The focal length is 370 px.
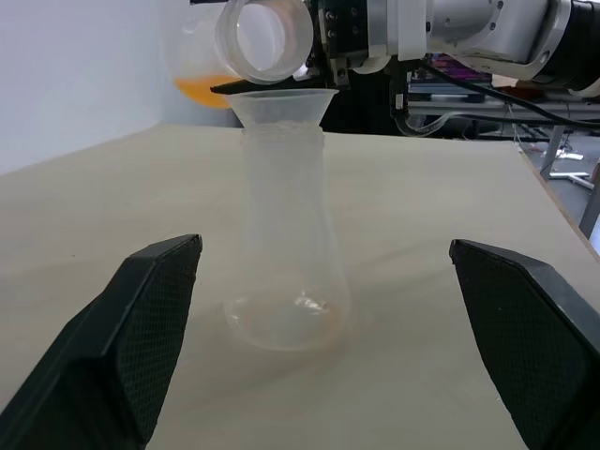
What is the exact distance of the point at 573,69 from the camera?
253 mm

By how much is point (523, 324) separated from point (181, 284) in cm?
7.2

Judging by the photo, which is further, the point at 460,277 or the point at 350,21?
the point at 350,21

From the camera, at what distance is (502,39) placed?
24.9cm

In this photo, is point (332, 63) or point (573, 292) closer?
point (573, 292)

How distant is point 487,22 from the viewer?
243 mm

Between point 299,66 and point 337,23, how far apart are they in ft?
0.104

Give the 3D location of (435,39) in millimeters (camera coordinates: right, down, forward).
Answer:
(93, -128, 250)

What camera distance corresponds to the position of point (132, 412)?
63 millimetres

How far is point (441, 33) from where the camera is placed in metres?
0.246

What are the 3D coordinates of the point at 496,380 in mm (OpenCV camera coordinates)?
(42, 33, 79)

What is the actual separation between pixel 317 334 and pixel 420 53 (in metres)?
0.187

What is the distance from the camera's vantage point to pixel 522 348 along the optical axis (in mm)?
70

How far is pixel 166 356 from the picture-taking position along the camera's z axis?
75mm

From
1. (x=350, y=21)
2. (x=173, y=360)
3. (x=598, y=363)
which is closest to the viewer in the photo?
(x=598, y=363)

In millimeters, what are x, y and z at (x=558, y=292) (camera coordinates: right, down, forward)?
(47, 12, 67)

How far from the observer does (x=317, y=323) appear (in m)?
0.257

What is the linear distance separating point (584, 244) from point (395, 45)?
0.307 m

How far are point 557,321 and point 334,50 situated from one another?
19.2 centimetres

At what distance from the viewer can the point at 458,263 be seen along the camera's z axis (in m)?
0.098

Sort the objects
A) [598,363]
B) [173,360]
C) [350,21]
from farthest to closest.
[350,21]
[173,360]
[598,363]

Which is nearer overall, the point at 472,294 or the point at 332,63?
the point at 472,294
